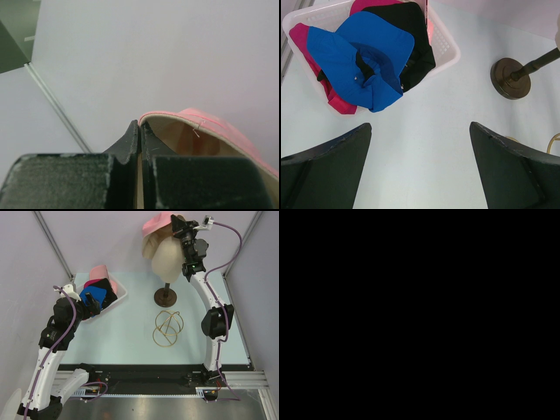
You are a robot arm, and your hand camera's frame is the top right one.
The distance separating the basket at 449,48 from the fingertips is thirty-seven centimetres.
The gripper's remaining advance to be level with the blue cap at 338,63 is seventeen centimetres.
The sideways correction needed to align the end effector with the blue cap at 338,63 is fifteen centimetres to the left.
